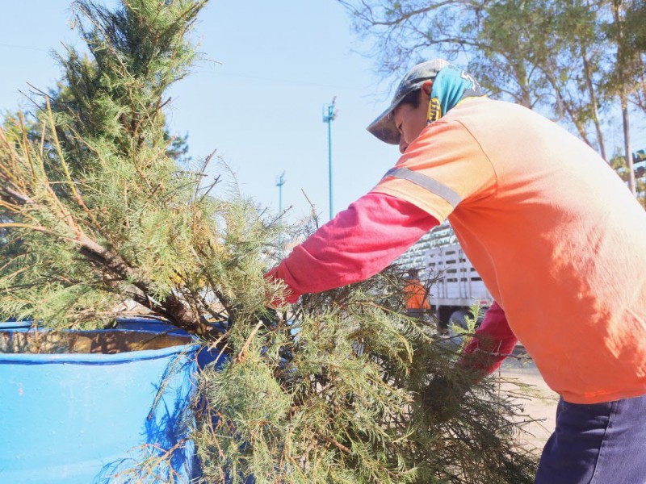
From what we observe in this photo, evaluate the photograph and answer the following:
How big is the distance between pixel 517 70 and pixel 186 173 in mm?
11638

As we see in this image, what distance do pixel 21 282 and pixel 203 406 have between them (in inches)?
38.1

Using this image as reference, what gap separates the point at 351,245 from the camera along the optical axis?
4.30 feet

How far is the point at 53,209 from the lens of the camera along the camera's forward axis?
1323mm

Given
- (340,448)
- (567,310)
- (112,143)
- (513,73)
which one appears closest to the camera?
(567,310)

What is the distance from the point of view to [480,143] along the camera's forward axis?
1.36 metres

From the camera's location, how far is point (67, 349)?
2.08m

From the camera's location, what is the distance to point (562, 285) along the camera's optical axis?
4.38 feet

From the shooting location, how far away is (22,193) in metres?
1.31

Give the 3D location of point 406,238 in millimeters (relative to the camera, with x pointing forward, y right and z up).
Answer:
(1351, 228, 10)

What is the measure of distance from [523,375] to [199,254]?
5845mm

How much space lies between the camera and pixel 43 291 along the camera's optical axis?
169 centimetres

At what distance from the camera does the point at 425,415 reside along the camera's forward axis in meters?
1.81

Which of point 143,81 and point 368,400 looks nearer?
point 368,400

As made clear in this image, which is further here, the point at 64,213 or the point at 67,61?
the point at 67,61

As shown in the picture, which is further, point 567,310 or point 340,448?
point 340,448

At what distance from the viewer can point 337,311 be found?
1.79 m

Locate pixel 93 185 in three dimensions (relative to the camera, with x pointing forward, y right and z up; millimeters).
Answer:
(1622, -752, 184)

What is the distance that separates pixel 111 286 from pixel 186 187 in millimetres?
393

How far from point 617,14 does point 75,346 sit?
11.4m

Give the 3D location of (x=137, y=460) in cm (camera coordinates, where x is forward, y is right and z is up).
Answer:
(143, -53, -63)

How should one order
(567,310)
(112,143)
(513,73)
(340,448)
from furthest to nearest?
1. (513,73)
2. (112,143)
3. (340,448)
4. (567,310)

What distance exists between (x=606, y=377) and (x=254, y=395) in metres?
0.96
